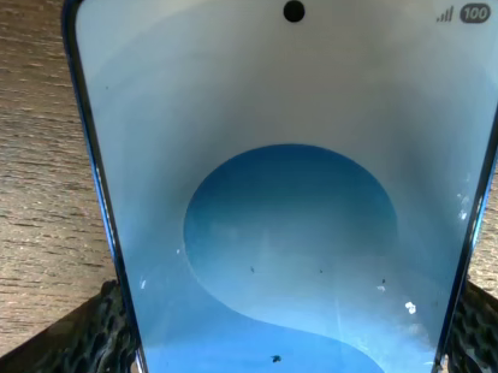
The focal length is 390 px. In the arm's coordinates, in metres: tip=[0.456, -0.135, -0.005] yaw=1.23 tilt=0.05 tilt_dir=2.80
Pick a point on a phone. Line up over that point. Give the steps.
Phone: pixel (295, 98)
Where the gripper would land: (290, 303)
Gap right in the picture ≈ 0.000 m
Gap up in the picture ≈ 0.053 m
Picture right, in the arm's axes = (cos(yaw), sin(yaw)) = (cos(1.23), sin(1.23)) = (0.334, 0.942)
Picture up, in the arm's axes = (-sin(yaw), cos(yaw)) = (-0.942, 0.334)
Move = gap right · picture right + gap up · picture up = 0.000 · (0.334, 0.942) + 0.053 · (-0.942, 0.334) = (-0.050, 0.018) m
Goal = tip + move = (0.456, -0.135) + (-0.050, 0.018) = (0.406, -0.117) m
Length of the move = √((-0.050)² + 0.018²) = 0.053 m
Lined up to begin with (within 0.02 m)? 0.053 ≥ 0.02, so no
